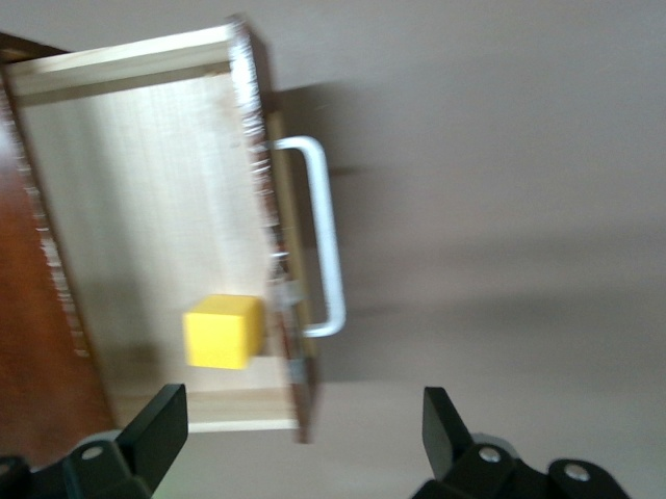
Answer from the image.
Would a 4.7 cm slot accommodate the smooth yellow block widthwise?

No.

